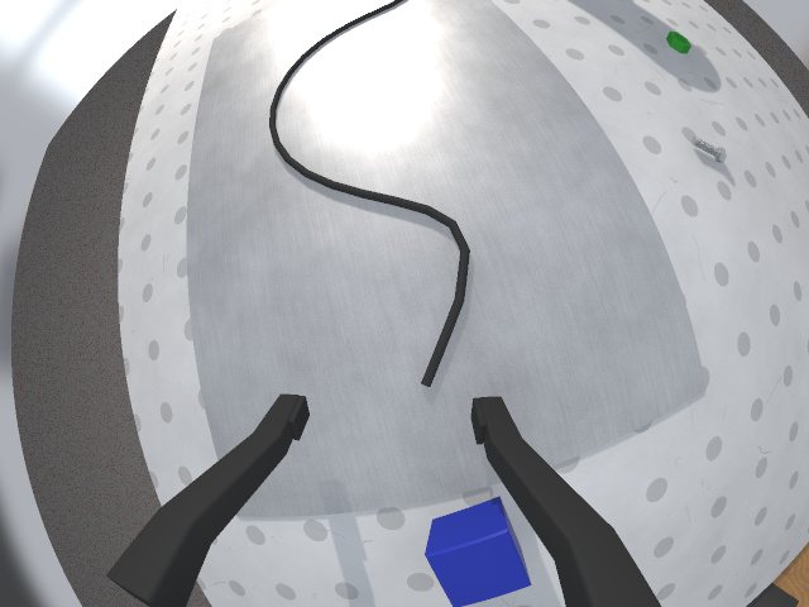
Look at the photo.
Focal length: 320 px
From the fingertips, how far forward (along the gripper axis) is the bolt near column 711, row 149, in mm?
Approximately 50 mm.
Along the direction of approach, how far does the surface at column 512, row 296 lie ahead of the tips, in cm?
Roughly 2.8 cm.
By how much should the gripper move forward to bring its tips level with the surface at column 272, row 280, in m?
0.048 m or so.
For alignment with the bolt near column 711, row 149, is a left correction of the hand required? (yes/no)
no
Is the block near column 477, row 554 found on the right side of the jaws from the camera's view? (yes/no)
yes
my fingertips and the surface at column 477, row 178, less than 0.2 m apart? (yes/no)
yes
